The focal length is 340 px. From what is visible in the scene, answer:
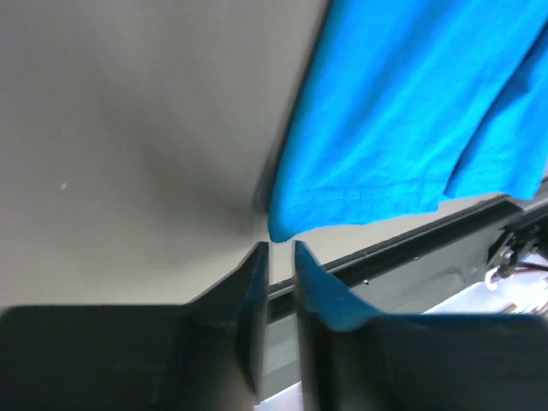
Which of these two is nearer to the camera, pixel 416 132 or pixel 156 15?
pixel 156 15

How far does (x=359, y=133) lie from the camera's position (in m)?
0.132

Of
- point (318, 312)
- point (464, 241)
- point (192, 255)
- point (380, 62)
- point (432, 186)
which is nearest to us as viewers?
point (318, 312)

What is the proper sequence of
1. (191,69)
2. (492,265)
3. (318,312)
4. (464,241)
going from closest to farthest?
(318,312)
(191,69)
(464,241)
(492,265)

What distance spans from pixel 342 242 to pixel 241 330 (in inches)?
5.74

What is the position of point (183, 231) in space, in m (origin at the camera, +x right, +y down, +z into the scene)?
(-0.037, 0.010, 0.129)

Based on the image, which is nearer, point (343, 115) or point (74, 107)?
point (74, 107)

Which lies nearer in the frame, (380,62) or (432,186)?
(380,62)

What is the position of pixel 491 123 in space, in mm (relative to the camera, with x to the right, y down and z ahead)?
(113, -44, 176)

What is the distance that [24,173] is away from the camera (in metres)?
0.088

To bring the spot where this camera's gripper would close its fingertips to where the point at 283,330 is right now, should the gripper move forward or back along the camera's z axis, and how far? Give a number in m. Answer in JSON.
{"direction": "forward", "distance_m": 0.076}

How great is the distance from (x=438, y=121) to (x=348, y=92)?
2.46 inches

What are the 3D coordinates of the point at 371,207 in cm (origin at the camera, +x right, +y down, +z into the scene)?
(4.6, 0.1, 16.7)

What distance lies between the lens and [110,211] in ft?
0.353

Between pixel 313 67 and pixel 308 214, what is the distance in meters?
0.063

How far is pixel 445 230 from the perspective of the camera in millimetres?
284

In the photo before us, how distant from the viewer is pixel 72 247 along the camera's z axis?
0.109m

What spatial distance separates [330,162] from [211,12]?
7.1 centimetres

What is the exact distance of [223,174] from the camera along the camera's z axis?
4.76 inches

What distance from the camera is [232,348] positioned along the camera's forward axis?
50 millimetres

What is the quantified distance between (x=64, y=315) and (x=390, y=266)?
0.812ft

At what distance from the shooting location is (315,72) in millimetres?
109

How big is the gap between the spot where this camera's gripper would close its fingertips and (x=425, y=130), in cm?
8.8

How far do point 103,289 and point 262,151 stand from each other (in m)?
0.081

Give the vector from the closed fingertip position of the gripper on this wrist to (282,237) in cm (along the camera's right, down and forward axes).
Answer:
(0.1, -0.5, 0.1)

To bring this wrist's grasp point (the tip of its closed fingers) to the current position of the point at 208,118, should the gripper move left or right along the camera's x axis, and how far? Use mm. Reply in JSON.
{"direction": "left", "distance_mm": 23}

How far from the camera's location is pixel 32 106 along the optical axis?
79mm
